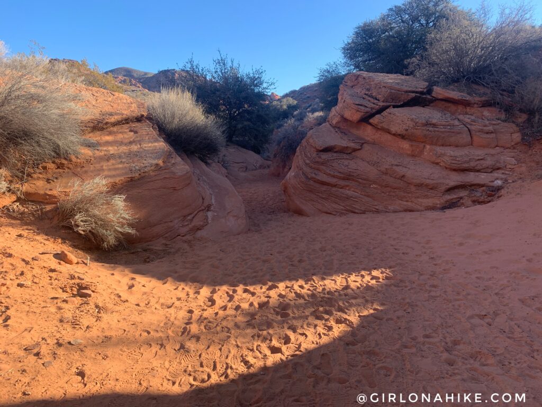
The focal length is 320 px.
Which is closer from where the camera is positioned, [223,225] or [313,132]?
[223,225]

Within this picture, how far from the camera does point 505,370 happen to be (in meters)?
2.52

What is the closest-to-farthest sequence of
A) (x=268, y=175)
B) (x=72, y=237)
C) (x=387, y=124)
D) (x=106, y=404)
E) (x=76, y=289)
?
(x=106, y=404), (x=76, y=289), (x=72, y=237), (x=387, y=124), (x=268, y=175)

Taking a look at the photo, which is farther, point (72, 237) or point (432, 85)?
point (432, 85)

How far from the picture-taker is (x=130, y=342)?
9.13 feet

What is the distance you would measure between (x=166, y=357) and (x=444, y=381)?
86.1 inches

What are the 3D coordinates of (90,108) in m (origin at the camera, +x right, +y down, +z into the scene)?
(-3.42, -1.79, 6.11)

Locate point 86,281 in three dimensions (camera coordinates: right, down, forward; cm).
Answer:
(-199, 84, 348)

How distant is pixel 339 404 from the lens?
2287mm

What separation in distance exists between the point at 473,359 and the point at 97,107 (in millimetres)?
6961

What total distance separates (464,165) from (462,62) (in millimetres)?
3279

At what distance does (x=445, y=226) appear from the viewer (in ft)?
19.1

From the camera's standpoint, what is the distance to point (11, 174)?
15.1 ft

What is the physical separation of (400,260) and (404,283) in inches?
30.0

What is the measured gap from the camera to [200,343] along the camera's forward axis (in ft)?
9.51

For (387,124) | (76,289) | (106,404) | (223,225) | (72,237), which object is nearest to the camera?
(106,404)

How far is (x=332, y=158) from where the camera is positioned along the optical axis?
8.00m

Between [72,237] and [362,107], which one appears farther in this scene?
[362,107]

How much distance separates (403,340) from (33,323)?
3.27 m

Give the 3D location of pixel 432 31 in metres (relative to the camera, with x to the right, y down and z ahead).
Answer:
(6.12, -6.54, 12.26)

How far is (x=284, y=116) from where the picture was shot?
22.9 meters

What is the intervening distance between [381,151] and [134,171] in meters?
5.51

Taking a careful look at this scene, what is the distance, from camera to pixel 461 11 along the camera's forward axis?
13.0m
